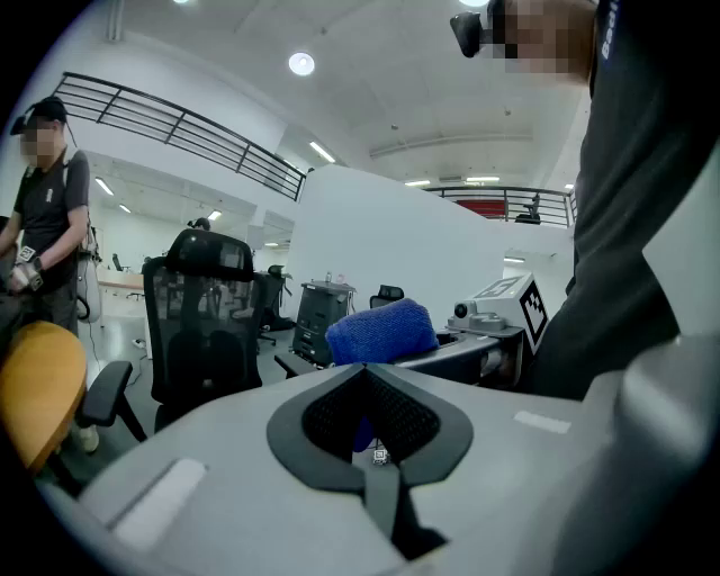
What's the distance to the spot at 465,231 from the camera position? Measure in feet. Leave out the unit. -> 5.8
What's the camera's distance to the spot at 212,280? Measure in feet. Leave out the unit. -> 1.8
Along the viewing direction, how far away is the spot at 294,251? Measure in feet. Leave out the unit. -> 11.0
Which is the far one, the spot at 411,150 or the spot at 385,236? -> spot at 411,150
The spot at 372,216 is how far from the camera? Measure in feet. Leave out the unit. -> 8.0
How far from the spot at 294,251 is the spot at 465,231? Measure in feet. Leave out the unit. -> 10.1
